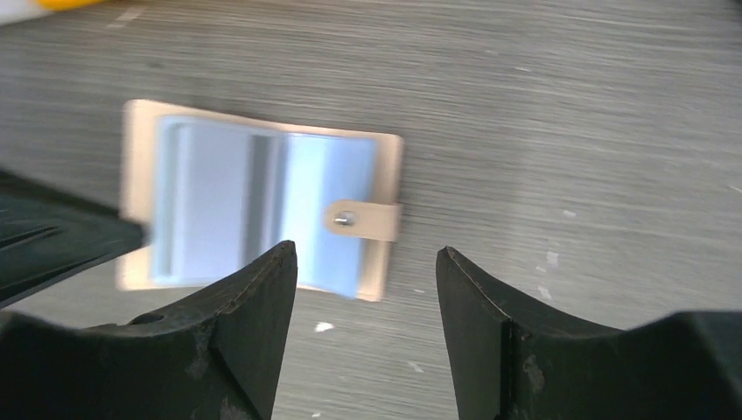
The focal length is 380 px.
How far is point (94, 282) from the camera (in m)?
0.265
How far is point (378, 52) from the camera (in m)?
0.232
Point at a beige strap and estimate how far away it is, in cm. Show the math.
Location: (359, 219)
Endpoints: (325, 217), (398, 223)
Size in pixels = √((398 - 325)² + (223 - 217)²) = 73 px
Actual size ≈ 4.2 cm
Depth = focal length × actual size / size in pixels = 380 × 4.2 / 73 = 21.9 cm
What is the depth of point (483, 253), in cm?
23.7
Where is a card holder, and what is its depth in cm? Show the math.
Location: (238, 183)
Endpoints: (123, 194), (399, 206)
Size in pixels = √((399 - 123)² + (206 - 194)²) = 276 px
Actual size ≈ 14.7 cm
Depth = focal length × actual size / size in pixels = 380 × 14.7 / 276 = 20.2 cm
